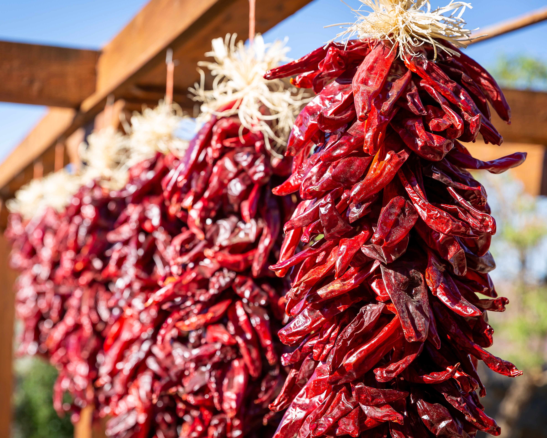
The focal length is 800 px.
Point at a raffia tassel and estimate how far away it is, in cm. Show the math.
Position in the image: (250, 88)
Opposite edges: (212, 43), (288, 134)
Size in pixels = √((288 - 212)² + (134 - 43)²) = 119 px
True size ≈ 19.4 cm
Depth = focal length · true size / size in pixels = 800 · 19.4 / 119 = 130.4 cm
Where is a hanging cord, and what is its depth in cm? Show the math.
Position in the image: (169, 76)
Opposite edges: (168, 104), (170, 48)
Size in pixels = √((170 - 168)² + (104 - 48)²) = 56 px
True size ≈ 11.1 cm
Depth = focal length · true size / size in pixels = 800 · 11.1 / 56 = 158.6 cm
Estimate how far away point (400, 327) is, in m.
0.962
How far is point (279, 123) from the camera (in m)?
1.293
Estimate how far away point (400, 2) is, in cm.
102.9
